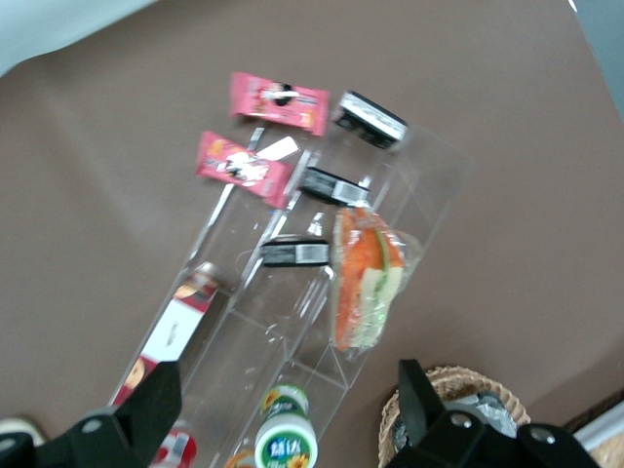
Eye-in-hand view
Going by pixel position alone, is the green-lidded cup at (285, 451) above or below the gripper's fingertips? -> below
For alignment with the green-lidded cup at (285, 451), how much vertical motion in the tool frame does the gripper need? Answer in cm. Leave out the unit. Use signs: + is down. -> 15.8
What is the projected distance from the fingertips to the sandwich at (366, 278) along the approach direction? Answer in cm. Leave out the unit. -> 15.8
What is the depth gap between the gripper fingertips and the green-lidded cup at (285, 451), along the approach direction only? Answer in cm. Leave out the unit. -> 15.2
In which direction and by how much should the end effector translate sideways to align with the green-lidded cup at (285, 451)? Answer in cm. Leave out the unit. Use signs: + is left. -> 1.8
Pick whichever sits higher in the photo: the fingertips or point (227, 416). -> the fingertips
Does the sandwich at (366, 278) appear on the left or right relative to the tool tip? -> right
